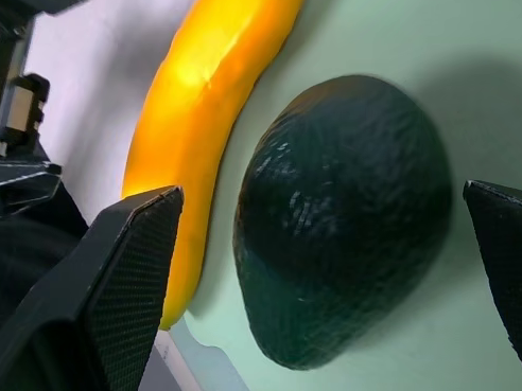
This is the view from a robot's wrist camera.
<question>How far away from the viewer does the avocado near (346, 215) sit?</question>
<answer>About 9.3cm.</answer>
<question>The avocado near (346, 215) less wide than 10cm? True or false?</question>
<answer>True.</answer>
